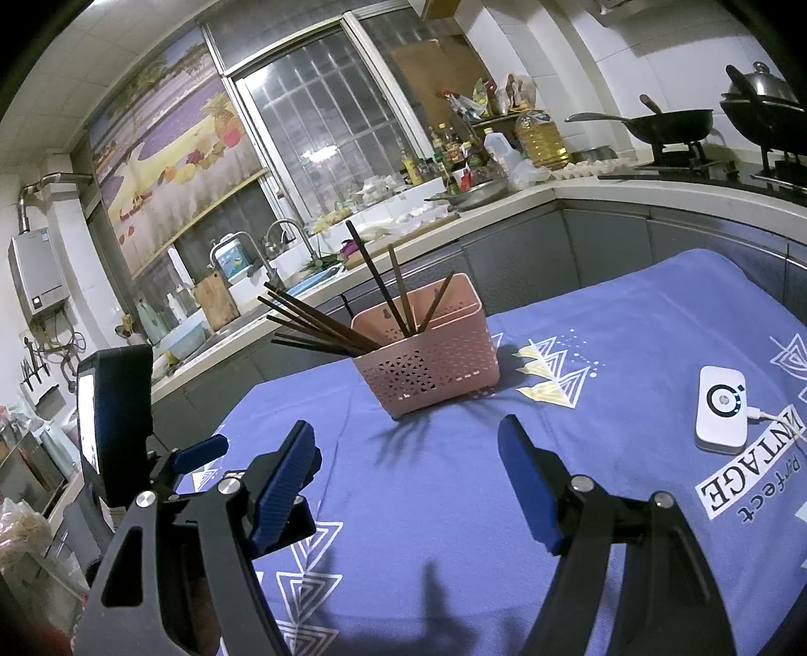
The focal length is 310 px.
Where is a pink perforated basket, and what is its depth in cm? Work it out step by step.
Location: (416, 372)
Opposite edges: (358, 369), (487, 325)
Apparent span = sqrt((487 - 358)^2 + (369 - 325)^2) = 136 px
True span: about 15.3 cm
Depth = focal length * true span / apparent span = 310 * 15.3 / 136 = 34.9 cm
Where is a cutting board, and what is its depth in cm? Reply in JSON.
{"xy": [211, 292], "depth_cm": 126.1}
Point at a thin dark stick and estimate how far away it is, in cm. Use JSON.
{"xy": [429, 313], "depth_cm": 34.5}
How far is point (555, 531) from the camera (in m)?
0.065
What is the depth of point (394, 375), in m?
0.358
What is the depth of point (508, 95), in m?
0.933
